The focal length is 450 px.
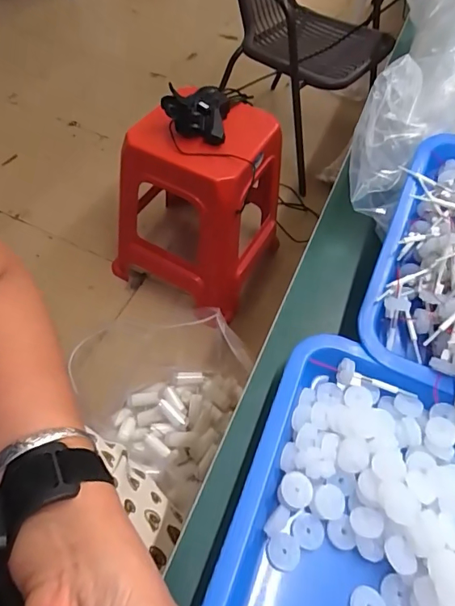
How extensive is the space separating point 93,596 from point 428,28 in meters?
0.706

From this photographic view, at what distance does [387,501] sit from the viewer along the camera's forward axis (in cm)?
32.4

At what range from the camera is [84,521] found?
9.57 inches

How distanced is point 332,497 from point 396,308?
0.521 ft

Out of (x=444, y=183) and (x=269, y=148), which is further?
(x=269, y=148)

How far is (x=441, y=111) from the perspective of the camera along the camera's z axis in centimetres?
45.9

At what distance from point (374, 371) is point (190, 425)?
0.367 meters

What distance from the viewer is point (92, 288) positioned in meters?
1.275

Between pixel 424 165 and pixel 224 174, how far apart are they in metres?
0.519

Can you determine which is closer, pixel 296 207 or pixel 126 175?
pixel 126 175

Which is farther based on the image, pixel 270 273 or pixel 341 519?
pixel 270 273

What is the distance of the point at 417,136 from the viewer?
47.4 cm

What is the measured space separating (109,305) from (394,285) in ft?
3.220

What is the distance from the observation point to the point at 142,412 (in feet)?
2.289

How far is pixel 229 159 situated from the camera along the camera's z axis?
37.16 inches

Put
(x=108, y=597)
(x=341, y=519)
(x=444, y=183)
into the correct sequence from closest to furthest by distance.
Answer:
(x=108, y=597) → (x=341, y=519) → (x=444, y=183)

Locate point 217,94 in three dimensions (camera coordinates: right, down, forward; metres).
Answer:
(-0.022, -0.489, 0.994)

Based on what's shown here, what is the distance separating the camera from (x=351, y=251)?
1.579 ft

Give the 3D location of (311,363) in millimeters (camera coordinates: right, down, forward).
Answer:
(67, 46, 376)

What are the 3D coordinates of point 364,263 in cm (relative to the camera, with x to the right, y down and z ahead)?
(14.1, -4.3, 47.2)

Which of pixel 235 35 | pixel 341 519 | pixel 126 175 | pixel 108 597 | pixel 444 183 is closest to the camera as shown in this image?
pixel 108 597

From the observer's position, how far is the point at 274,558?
323mm

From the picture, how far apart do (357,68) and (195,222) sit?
2.541 feet
